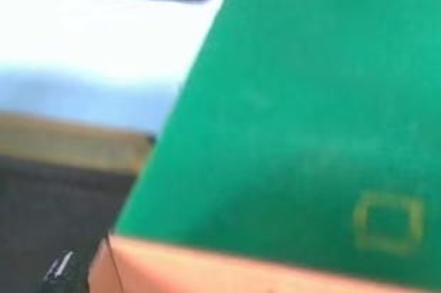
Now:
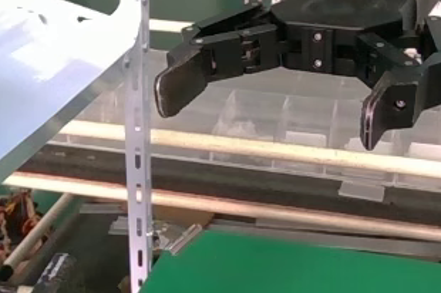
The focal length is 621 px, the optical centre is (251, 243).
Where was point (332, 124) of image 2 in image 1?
out of view
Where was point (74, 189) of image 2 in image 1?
out of view
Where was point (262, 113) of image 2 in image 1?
out of view
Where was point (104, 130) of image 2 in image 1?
out of view
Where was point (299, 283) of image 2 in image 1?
out of view
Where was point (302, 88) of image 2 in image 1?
out of view
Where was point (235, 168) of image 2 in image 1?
out of view
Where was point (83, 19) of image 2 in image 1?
out of view
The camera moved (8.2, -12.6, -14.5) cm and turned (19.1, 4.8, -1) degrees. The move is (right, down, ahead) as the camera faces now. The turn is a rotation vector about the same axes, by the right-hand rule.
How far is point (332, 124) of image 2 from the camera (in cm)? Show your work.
Same point in image 1: out of view, so can't triangulate
Depth by eye ≈ 116.9 cm
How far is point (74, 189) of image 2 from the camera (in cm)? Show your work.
Same point in image 1: out of view, so can't triangulate
Depth by eye ≈ 106.8 cm
